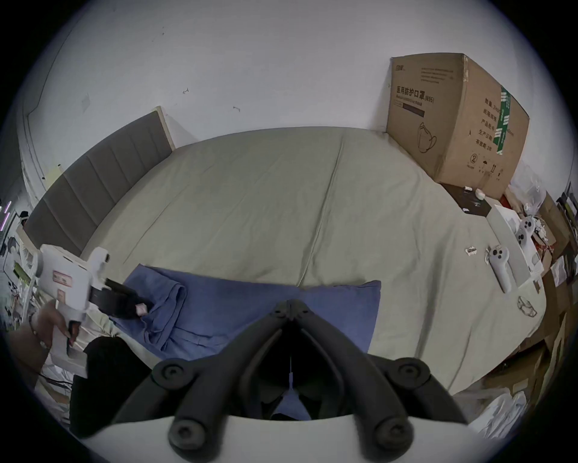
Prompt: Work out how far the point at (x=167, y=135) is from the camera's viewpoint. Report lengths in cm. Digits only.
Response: 95

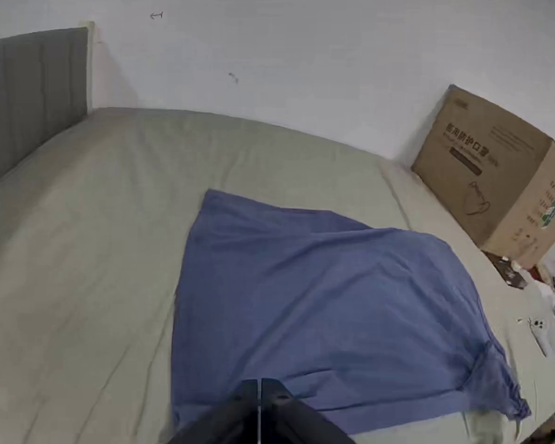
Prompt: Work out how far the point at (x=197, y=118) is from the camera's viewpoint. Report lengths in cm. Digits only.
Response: 95

